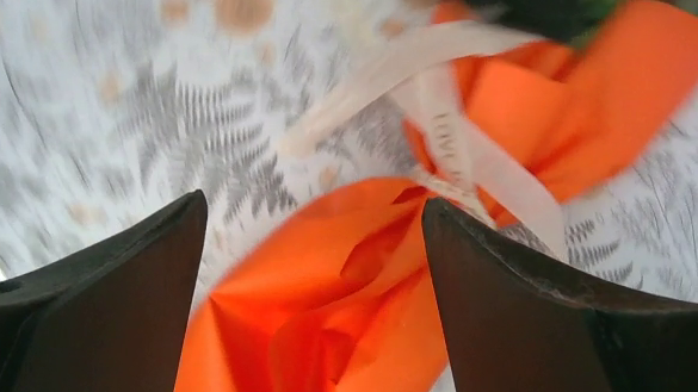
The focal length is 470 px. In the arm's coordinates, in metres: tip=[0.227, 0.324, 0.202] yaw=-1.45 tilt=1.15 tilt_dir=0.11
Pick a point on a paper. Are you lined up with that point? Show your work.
Paper: pixel (316, 338)
Going straight down, the gripper lands at: (310, 240)
Offset right in the picture ≈ 0.005 m
Offset up in the picture ≈ -0.056 m
Picture right, in the arm's axes = (cos(yaw), sin(yaw)) = (cos(-1.45), sin(-1.45)) = (0.121, -0.993)
Picture up, in the arm's axes = (-sin(yaw), cos(yaw)) = (0.993, 0.121)
Move = offset right · picture right + offset up · picture up = 0.005 · (0.121, -0.993) + (-0.056) · (0.993, 0.121) = (-0.055, -0.012) m
New position = tip + move = (0.227, 0.324) + (-0.055, -0.012) = (0.172, 0.312) m
Length of the move = √((-0.055)² + (-0.012)²) = 0.056 m
Lined up (within 0.02 m)? 0.056 ≥ 0.02, so no
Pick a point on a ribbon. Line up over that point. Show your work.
Ribbon: pixel (412, 59)
Going straight down, the gripper lands at: (310, 240)
Offset right in the picture ≈ 0.065 m
Offset up in the picture ≈ 0.116 m
Picture right, in the arm's axes = (cos(yaw), sin(yaw)) = (cos(-1.45), sin(-1.45)) = (0.121, -0.993)
Picture up, in the arm's axes = (-sin(yaw), cos(yaw)) = (0.993, 0.121)
Move = offset right · picture right + offset up · picture up = 0.065 · (0.121, -0.993) + 0.116 · (0.993, 0.121) = (0.123, -0.051) m
New position = tip + move = (0.227, 0.324) + (0.123, -0.051) = (0.350, 0.273) m
Length of the move = √(0.123² + (-0.051)²) = 0.133 m
Lined up to begin with (within 0.02 m)? 0.133 ≥ 0.02, so no
